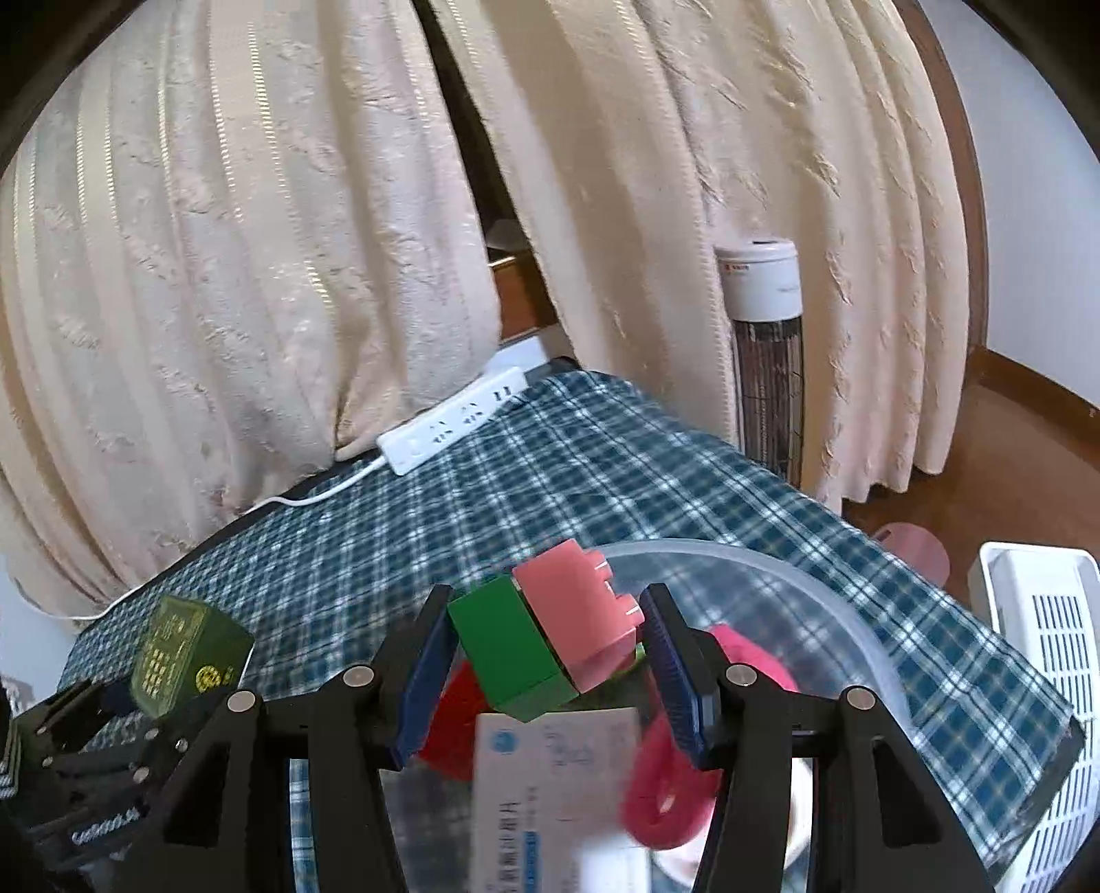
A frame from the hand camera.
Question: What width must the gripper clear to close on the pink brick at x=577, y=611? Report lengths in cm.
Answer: Around 2.0 cm.

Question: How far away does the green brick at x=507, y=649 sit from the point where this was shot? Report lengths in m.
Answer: Around 0.096 m.

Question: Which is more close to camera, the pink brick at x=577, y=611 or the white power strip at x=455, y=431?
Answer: The pink brick.

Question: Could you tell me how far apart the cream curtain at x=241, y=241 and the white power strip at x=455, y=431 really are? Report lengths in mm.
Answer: Around 344 mm.

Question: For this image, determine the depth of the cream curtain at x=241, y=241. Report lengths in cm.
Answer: Around 30.9 cm.

